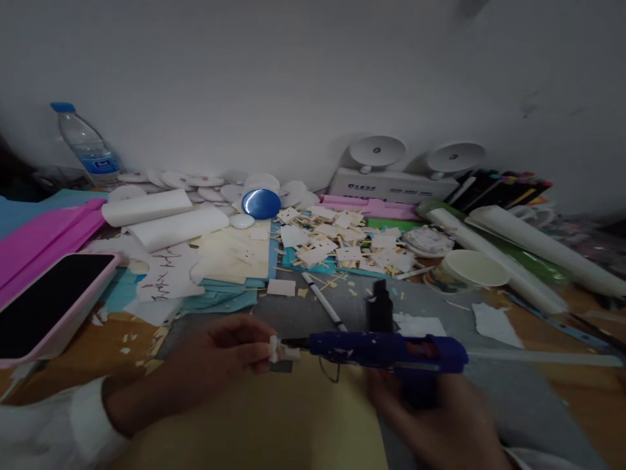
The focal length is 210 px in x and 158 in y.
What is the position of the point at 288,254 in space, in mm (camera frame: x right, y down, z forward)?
(-44, 44, 356)

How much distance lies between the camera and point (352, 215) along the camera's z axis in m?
0.423

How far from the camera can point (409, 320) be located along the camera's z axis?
321 mm

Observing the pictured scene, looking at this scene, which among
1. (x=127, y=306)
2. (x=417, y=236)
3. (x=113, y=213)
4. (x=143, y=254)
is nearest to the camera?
(x=127, y=306)

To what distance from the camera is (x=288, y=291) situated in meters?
0.308

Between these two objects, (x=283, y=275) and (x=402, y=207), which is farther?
(x=402, y=207)

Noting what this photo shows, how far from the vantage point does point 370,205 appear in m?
0.494

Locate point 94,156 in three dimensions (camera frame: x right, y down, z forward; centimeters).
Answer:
(-45.2, -21.7, 34.3)

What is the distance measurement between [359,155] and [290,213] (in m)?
0.193

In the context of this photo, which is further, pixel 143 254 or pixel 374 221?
pixel 374 221

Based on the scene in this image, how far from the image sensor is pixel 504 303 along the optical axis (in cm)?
39.1

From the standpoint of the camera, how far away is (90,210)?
1.053 ft

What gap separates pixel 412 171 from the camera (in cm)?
47.7

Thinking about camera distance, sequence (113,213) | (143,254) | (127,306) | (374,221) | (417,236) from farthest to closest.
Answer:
(374,221) → (417,236) → (113,213) → (143,254) → (127,306)

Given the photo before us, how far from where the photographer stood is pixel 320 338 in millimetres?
170

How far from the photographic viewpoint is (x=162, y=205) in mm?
344

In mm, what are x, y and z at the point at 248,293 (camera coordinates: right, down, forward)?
(-94, 114, 289)

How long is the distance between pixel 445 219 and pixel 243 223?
0.367 metres

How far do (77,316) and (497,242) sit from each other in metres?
0.646

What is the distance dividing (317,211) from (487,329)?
0.330 metres

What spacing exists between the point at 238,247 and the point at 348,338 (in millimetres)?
244

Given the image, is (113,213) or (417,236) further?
(417,236)

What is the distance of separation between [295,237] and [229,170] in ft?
0.927
